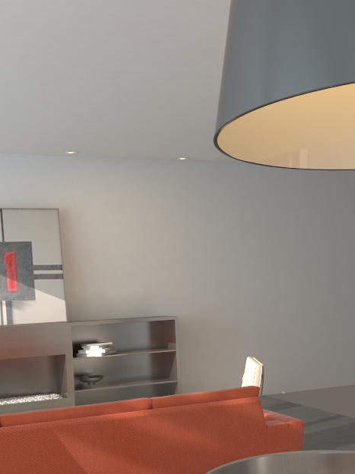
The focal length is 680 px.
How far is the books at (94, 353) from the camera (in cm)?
780.1
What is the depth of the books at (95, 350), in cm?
780.1
